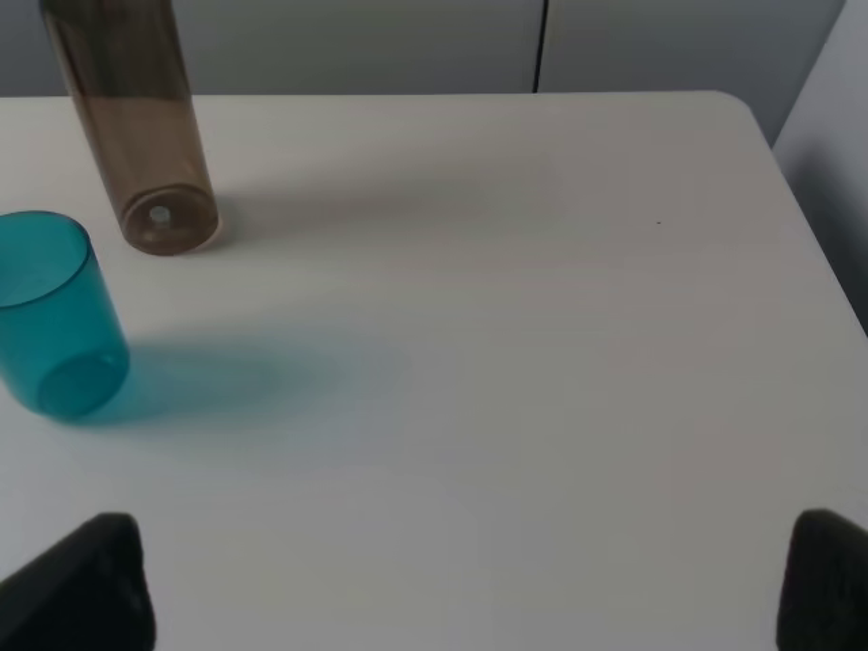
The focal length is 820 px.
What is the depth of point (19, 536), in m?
0.395
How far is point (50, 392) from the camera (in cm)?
42.1
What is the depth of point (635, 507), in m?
0.417
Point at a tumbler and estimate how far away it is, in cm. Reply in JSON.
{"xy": [53, 316], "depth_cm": 38.8}
